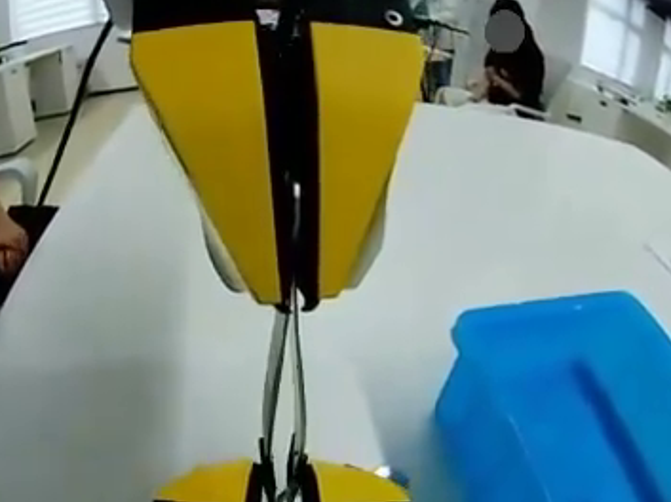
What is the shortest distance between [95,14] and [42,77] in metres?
0.915

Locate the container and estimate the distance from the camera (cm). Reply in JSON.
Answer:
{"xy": [567, 390], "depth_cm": 17.9}

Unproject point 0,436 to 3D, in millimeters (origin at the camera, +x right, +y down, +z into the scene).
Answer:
(-148, 81, 118)

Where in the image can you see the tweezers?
(284, 390)

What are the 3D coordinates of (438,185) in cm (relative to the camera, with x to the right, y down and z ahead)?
(9.9, -6.3, 37.5)

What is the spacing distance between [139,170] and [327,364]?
281mm

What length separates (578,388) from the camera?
18.1cm

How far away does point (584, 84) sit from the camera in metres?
2.689

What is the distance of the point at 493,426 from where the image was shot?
0.386 feet

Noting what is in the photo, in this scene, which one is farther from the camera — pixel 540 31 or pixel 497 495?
pixel 540 31

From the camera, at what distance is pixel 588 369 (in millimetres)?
187

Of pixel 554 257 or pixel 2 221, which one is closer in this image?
pixel 554 257

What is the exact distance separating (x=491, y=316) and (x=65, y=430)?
18.4 cm

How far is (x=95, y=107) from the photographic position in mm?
3443

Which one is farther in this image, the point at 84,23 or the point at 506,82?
the point at 84,23

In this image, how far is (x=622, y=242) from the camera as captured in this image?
340 millimetres

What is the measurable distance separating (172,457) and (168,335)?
69mm

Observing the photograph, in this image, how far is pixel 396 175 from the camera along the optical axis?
382mm

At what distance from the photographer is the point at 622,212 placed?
0.411 metres
